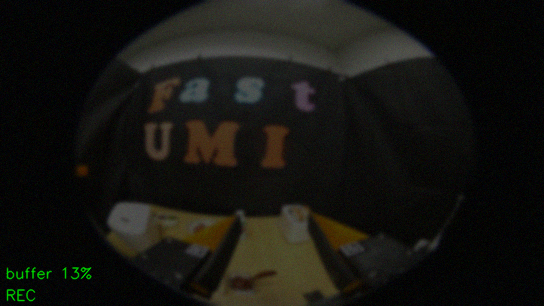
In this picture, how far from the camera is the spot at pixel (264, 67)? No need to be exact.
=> 79cm
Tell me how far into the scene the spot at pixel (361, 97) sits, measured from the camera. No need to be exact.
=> 82cm
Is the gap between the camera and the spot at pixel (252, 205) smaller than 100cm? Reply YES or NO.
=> YES
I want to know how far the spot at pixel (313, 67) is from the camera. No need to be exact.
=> 88cm
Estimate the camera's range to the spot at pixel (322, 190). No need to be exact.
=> 95cm
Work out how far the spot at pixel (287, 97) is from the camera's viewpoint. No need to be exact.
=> 85cm
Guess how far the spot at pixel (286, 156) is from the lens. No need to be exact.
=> 88cm
